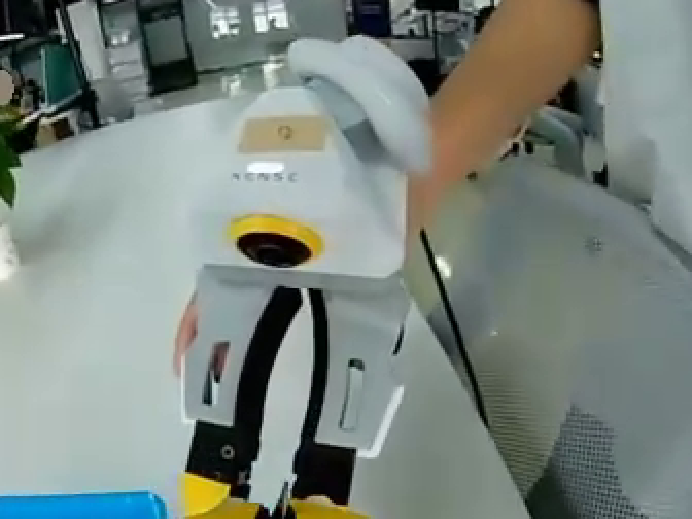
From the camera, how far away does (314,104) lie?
127mm

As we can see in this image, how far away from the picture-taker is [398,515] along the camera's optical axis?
0.743ft

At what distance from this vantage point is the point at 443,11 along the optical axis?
14.181 ft

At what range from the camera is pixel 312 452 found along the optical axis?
14.7cm

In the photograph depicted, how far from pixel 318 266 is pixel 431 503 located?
0.597ft

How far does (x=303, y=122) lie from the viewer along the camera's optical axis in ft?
0.400

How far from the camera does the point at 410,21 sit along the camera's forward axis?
4.598m

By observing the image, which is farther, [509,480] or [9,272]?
[9,272]

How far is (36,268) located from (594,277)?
0.657 meters

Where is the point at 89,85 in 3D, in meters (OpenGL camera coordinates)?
(-0.999, 0.748, -1.454)

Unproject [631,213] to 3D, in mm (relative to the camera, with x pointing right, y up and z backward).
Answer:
(190, 35, -243)

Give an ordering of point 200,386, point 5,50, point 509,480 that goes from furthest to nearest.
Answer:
point 5,50
point 509,480
point 200,386

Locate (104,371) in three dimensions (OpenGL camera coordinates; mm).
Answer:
(-213, -97, -334)

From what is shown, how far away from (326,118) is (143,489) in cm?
25.7

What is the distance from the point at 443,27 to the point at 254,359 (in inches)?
206.24

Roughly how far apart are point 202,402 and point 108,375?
0.234 meters

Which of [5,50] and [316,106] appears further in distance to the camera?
[5,50]

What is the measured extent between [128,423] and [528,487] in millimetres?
298

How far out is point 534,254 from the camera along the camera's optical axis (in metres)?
0.311

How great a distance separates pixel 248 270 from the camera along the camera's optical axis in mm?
163

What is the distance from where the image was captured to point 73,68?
53.17 inches

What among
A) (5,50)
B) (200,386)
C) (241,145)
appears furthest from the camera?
(5,50)

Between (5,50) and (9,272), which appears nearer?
(9,272)
